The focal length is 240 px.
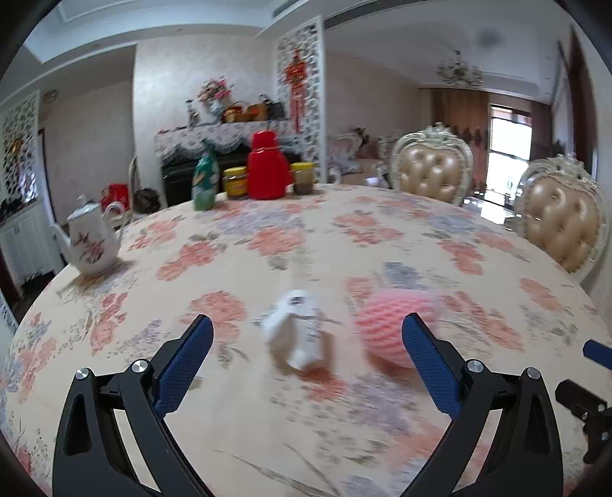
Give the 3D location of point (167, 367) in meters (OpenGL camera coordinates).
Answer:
(-0.051, -0.042, -0.067)

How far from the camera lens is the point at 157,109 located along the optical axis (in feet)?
5.99

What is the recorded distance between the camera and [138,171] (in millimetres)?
1957

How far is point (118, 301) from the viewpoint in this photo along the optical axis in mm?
295

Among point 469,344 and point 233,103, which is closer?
point 469,344

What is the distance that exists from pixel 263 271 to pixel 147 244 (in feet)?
1.16

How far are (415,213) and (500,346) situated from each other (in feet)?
1.65

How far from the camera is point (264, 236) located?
1.679 ft

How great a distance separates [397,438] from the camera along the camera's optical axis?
0.14 metres

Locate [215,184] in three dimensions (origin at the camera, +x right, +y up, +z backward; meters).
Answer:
(-0.306, 0.225, -0.708)

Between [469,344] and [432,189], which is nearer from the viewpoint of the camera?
[469,344]

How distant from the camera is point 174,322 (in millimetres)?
267

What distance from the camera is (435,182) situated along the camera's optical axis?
3.725ft

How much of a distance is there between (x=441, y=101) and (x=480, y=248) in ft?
18.72

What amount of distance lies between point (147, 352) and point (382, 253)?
1.359 ft

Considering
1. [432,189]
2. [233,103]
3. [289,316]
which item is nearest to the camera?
[289,316]

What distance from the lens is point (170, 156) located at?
189.4 cm

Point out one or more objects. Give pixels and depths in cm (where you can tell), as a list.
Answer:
- red thermos jug (268,172): 75.5 cm
- green bottle (205,180): 68.1 cm
- yellow-lidded jar (234,183): 78.6 cm
- white floral teapot (91,241)
- round table (383,237): 49.5 cm
- pink foam fruit net (394,325)
